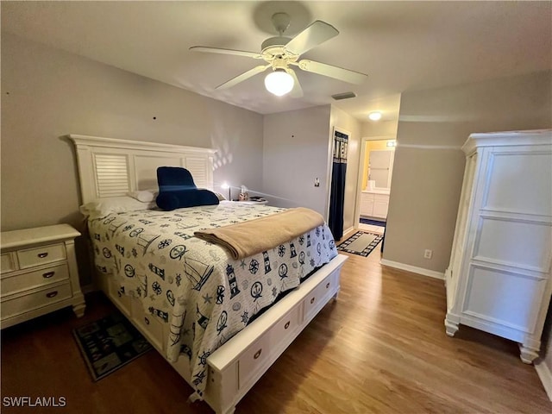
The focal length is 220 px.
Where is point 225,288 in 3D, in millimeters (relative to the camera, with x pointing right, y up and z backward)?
(-261, -421, -1157)

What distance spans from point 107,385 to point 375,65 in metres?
3.26

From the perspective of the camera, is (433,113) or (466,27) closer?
(466,27)

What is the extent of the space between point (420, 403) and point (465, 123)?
8.94 feet

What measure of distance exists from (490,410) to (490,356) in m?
0.53

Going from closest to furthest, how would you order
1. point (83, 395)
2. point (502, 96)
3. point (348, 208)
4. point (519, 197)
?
point (83, 395)
point (519, 197)
point (502, 96)
point (348, 208)

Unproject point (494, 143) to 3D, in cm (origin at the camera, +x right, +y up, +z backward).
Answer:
(157, 45, -160)

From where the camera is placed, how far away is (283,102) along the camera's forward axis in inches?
135

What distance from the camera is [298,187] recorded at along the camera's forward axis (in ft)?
13.0

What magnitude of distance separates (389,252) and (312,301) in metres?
1.84

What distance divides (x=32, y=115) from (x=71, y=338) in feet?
6.19

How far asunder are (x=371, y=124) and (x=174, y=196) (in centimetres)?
406

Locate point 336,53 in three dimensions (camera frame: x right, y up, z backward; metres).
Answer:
(0.53, 1.34, -1.96)

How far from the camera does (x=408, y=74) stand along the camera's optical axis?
2.32 metres

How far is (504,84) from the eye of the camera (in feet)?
7.53

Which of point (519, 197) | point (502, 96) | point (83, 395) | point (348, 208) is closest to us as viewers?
point (83, 395)

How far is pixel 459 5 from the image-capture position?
1.34 m

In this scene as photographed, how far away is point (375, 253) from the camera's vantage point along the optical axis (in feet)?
12.0

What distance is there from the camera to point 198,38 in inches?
70.5

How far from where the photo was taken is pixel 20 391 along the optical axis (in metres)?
1.33

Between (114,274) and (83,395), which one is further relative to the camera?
(114,274)

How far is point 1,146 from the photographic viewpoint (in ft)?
5.92

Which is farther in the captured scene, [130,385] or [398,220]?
[398,220]
